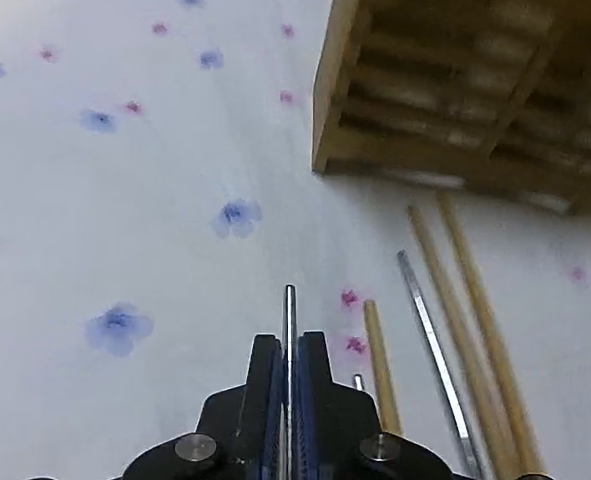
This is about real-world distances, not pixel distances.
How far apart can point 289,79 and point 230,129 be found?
0.05m

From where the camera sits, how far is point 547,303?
0.20 m

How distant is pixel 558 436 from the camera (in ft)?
0.53

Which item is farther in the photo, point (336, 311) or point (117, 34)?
point (117, 34)

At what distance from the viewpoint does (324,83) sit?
20.0 centimetres

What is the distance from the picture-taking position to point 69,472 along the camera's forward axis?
128 mm

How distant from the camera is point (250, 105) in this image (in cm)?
22.3

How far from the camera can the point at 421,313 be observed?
182 millimetres

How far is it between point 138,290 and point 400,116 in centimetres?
11.2

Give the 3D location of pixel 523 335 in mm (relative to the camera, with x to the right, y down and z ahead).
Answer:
(89, 38, 185)

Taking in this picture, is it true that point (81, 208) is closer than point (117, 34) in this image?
Yes

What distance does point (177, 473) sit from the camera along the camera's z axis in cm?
6.6

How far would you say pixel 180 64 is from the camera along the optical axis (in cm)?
23.0

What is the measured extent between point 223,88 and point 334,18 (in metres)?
0.06

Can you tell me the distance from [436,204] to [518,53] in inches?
2.98

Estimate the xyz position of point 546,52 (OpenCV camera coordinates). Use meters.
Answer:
(0.087, -0.064, 0.154)

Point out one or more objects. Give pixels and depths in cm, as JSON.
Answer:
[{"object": "thin metal utensil handle", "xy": [289, 312], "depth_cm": 16.7}, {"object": "wooden slatted utensil holder", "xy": [507, 37], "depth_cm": 15.1}]
